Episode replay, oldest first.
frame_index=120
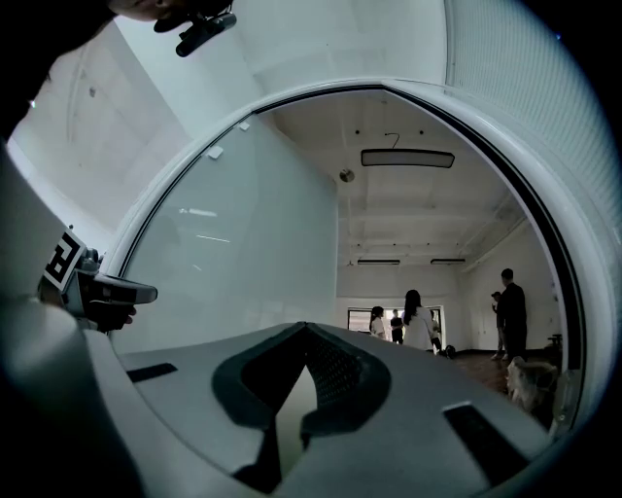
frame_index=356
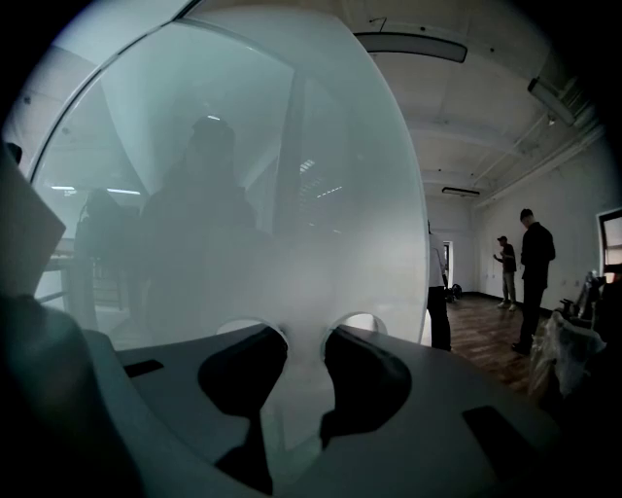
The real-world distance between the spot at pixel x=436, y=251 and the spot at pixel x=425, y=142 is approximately 2.5 m.
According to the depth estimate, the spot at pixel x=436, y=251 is 1.3 m from the camera.
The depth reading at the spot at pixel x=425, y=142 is 2.1 m.
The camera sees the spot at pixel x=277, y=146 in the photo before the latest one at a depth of 0.8 m.
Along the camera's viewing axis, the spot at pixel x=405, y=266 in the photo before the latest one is 4.6 m out.
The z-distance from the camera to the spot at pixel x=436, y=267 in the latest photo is 1.3 m.
